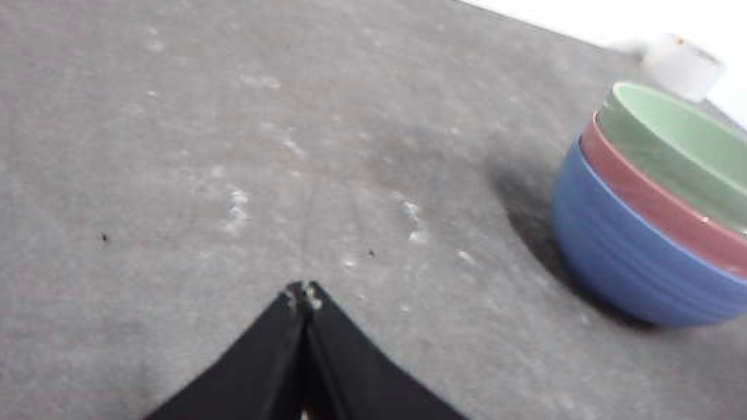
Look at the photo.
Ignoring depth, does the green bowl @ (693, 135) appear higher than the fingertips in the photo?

Yes

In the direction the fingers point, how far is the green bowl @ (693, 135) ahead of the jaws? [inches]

12.8 inches

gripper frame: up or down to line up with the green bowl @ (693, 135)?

Down

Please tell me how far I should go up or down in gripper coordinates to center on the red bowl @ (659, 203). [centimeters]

Down: 7.0 centimeters

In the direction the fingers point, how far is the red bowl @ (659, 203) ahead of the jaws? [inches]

8.4 inches

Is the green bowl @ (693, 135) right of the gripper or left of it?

Right

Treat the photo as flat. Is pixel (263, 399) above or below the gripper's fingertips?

Below

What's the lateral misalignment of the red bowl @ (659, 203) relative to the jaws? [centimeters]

Right: 19.4 centimeters

